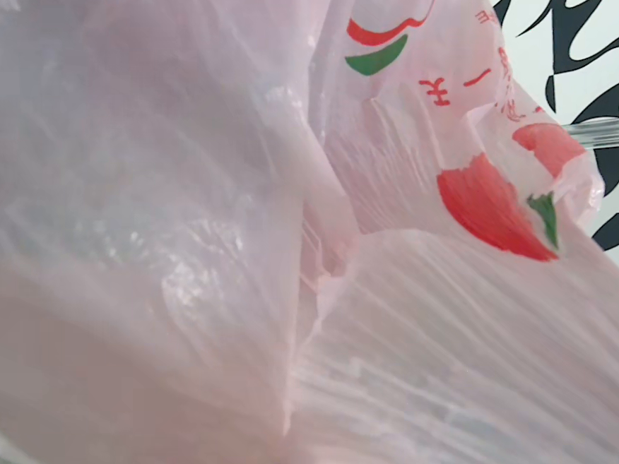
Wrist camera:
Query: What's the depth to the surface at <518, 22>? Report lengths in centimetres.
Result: approx. 78.6 centimetres
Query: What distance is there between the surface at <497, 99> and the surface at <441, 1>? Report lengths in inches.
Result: approx. 1.9 inches
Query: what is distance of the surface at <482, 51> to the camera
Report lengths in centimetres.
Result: approx. 20.1 centimetres
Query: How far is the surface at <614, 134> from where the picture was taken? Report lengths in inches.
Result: approx. 37.9 inches
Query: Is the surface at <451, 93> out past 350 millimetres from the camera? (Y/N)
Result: N
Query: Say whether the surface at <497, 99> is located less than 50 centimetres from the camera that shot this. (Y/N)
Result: Y
